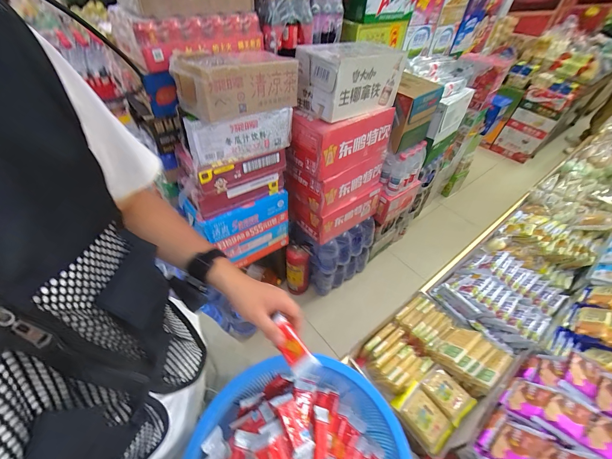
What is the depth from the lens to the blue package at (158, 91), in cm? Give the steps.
Edges: (155, 73), (169, 116)
Physical size parallel to the image plane ≈ 13.7 cm
Size in the image = √((169 - 155)² + (116 - 73)²) = 45 px
Focal length ≈ 260 px
Distance = focal length × physical size / size in the image = 260 × 13.7 / 45 = 79.2 cm
